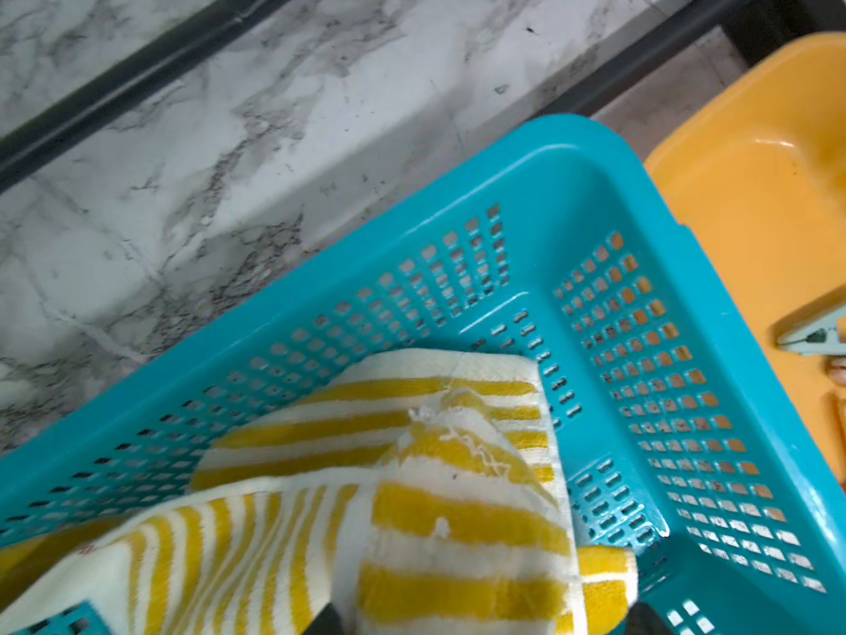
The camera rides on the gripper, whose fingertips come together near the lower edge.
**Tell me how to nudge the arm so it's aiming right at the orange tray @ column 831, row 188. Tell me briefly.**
You'd go 8.1 in to the right and 2.3 in up.

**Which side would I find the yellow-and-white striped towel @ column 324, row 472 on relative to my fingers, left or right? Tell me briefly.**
That's left.

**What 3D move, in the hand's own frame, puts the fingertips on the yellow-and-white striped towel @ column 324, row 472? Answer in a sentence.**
It's 2.5 in to the left, 1.2 in down and 3.3 in forward.

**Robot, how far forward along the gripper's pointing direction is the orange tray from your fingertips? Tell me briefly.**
8.5 in from the fingertips.

